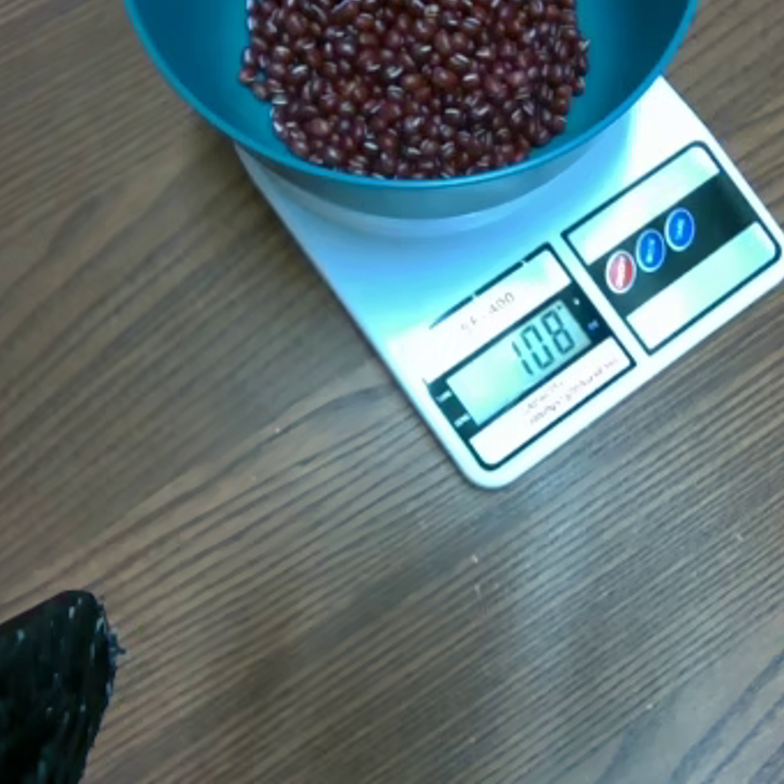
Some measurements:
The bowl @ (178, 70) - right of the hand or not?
no
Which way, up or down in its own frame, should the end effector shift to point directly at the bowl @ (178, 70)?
Shift up.
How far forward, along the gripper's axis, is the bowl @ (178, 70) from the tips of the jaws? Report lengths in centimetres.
15.0 cm in the pointing direction.
